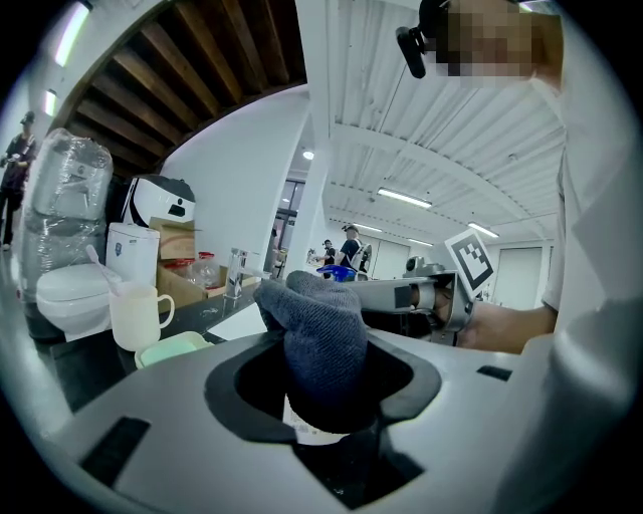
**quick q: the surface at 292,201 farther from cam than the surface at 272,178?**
yes

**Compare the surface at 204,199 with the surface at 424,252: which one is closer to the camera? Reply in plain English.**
That's the surface at 204,199.

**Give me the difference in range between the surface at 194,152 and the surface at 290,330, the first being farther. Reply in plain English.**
Around 107 centimetres, I think.

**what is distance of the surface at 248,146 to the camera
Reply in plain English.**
116 centimetres or so.

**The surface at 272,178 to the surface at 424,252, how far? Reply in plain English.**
Around 471 centimetres.

